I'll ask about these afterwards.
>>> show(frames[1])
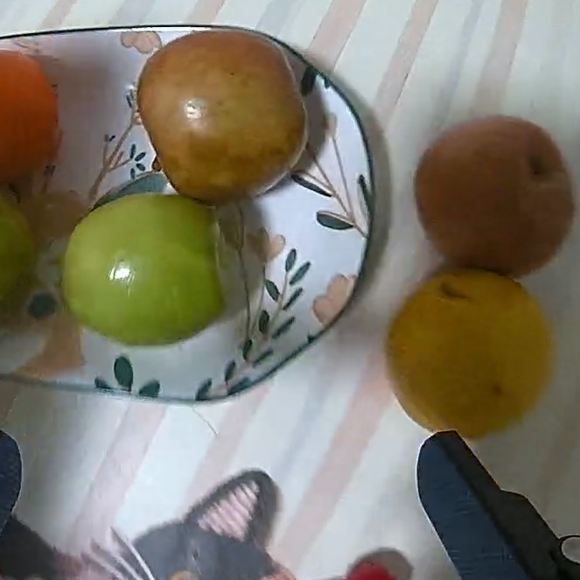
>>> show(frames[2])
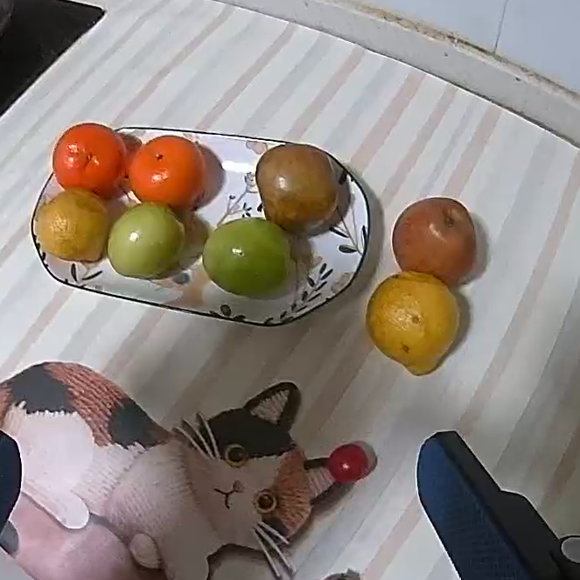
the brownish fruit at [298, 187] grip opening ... 64 millimeters
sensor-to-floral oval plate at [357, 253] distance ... 375 millimeters
